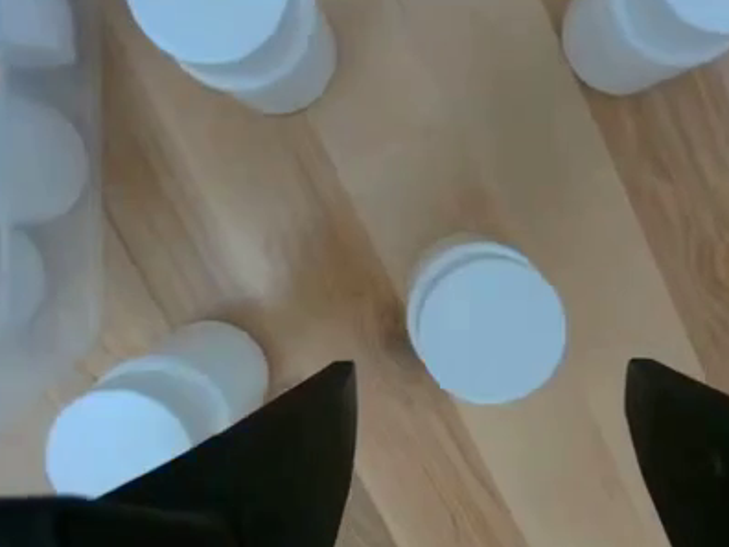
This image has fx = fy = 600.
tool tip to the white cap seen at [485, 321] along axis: 1.3 inches
